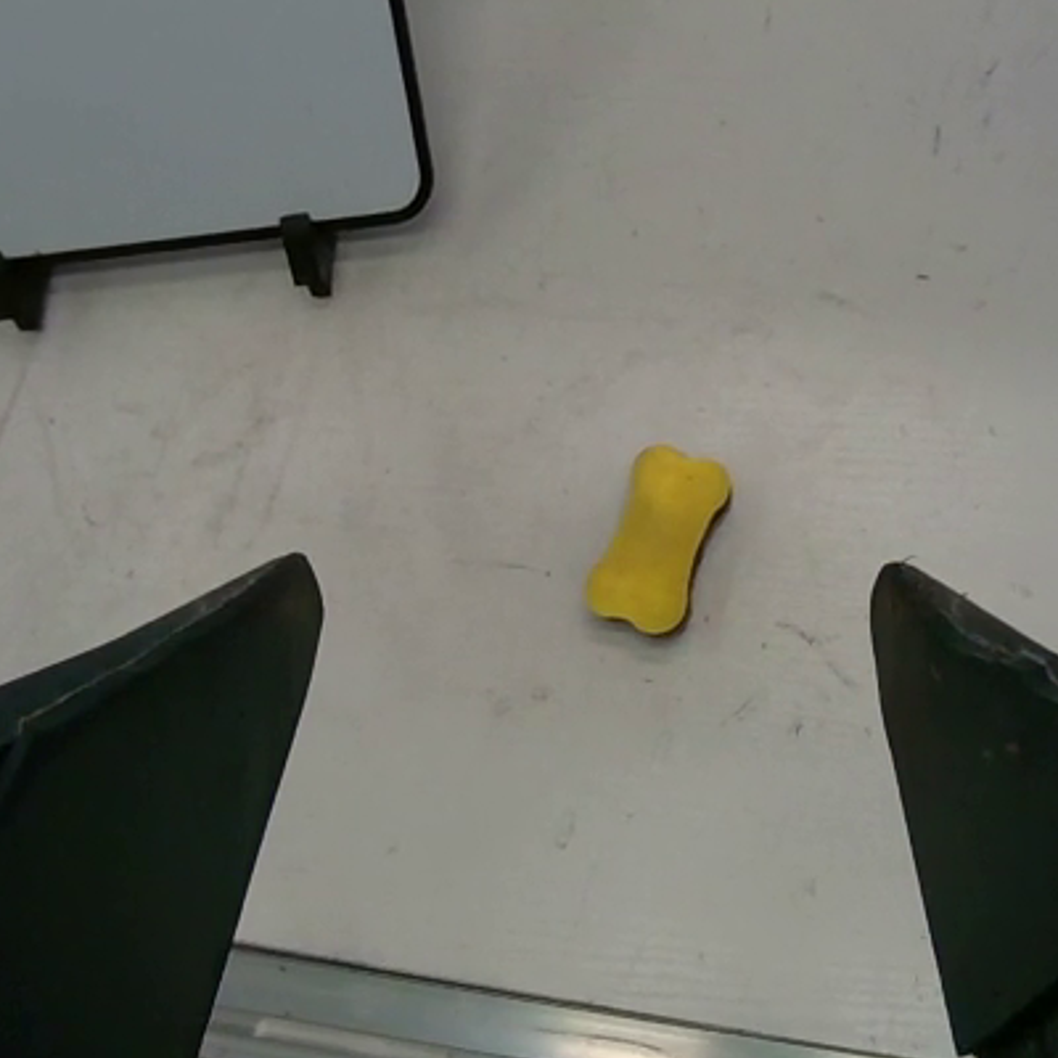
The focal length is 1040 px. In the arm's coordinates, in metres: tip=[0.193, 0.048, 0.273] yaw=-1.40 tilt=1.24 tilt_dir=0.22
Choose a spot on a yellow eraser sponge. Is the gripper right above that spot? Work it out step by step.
Yellow eraser sponge: at (678, 493)
Going straight down, the gripper lands at: (715, 746)
Offset right in the image: about -0.012 m
Offset up in the image: about 0.094 m
Image right, in the arm's axes = (cos(yaw), sin(yaw)) = (cos(-1.40), sin(-1.40)) = (0.170, -0.985)
Image up, in the arm's axes = (-sin(yaw), cos(yaw)) = (0.985, 0.170)
Move = offset right * image right + offset up * image up = -0.012 * (0.170, -0.985) + 0.094 * (0.985, 0.170) = (0.091, 0.028) m
Target = tip + move = (0.193, 0.048) + (0.091, 0.028) = (0.284, 0.076) m
Distance to move = sqrt(0.091^2 + 0.028^2) = 0.095 m
Lined up (within 0.02 m)? 0.095 >= 0.02, so no
